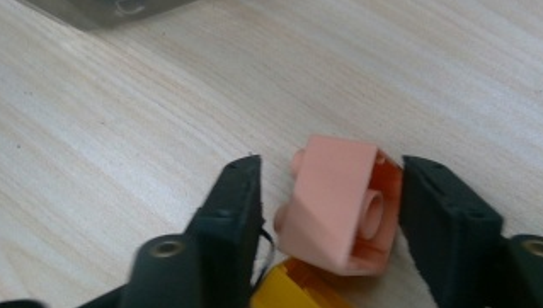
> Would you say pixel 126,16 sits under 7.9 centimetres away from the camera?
No
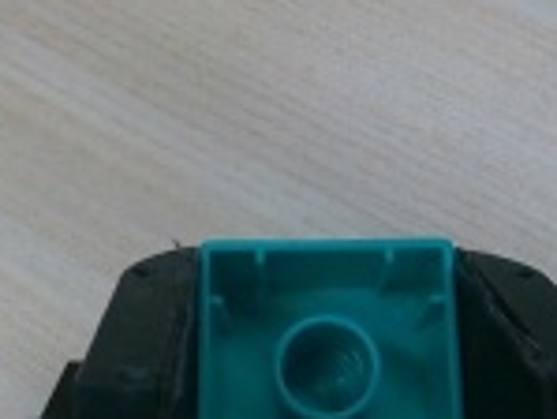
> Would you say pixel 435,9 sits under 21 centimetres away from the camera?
Yes
